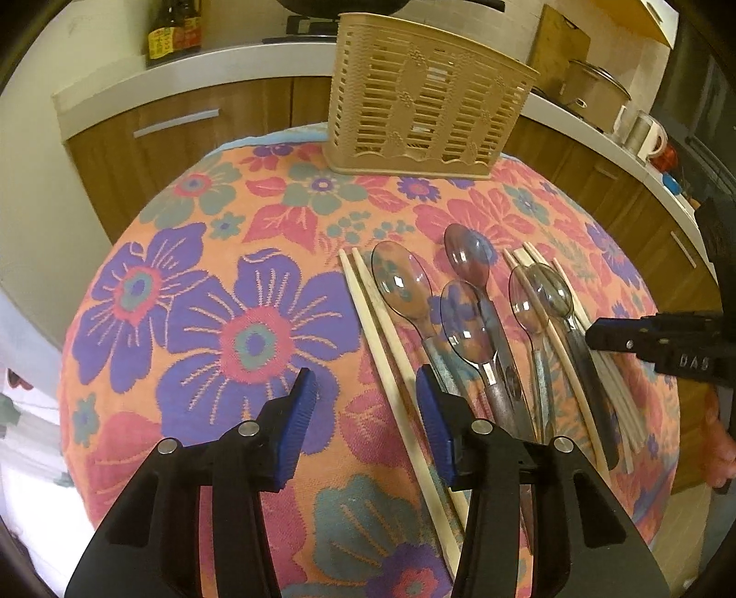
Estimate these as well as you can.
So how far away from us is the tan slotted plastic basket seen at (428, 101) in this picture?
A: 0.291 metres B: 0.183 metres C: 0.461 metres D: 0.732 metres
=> B: 0.183 metres
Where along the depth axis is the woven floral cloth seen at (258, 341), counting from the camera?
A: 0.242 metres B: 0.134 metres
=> B: 0.134 metres
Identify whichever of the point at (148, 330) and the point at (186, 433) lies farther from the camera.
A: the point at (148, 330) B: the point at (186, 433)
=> A: the point at (148, 330)
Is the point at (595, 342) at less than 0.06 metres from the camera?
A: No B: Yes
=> A: No
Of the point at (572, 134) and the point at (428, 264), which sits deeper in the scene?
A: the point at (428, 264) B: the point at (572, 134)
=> B: the point at (572, 134)
